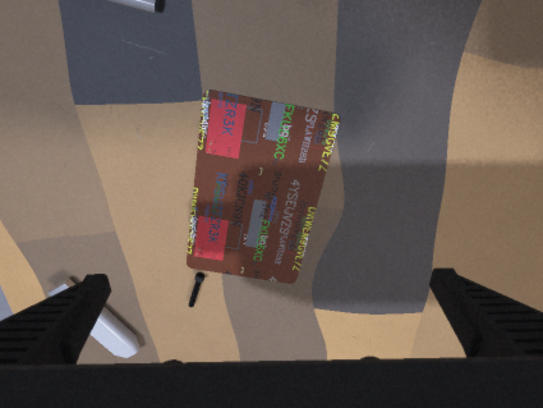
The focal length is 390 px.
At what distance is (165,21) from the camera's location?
0.14m

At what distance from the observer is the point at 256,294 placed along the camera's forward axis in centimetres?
19.6

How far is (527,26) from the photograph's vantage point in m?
0.14

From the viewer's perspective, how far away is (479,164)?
0.16 m

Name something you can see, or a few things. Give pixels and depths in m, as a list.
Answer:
- plug (107, 329): 0.197 m
- bolt (196, 288): 0.190 m
- card (257, 184): 0.166 m

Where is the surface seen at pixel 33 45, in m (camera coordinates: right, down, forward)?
(-0.087, -0.058, 0.142)

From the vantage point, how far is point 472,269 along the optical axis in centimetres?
18.7

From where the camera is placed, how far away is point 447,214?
6.81 inches

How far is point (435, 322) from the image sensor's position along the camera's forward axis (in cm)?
20.4

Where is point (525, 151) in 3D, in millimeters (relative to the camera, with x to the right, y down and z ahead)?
(103, -21, 159)

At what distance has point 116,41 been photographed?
14.1 cm
